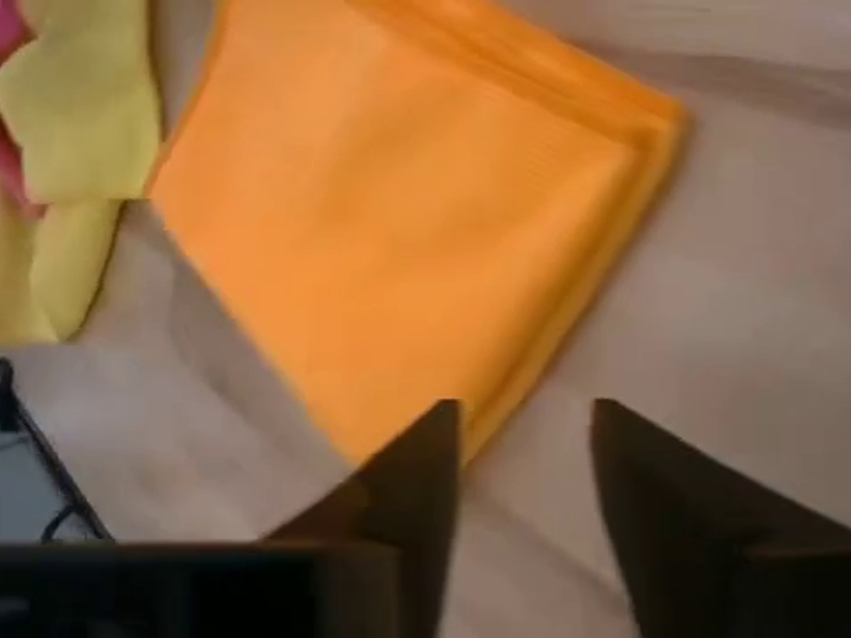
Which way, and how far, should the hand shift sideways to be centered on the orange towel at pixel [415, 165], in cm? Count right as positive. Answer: -3.2
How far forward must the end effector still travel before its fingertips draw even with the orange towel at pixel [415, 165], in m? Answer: 0.093
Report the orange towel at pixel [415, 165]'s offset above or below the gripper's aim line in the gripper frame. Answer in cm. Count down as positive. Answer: -3.8
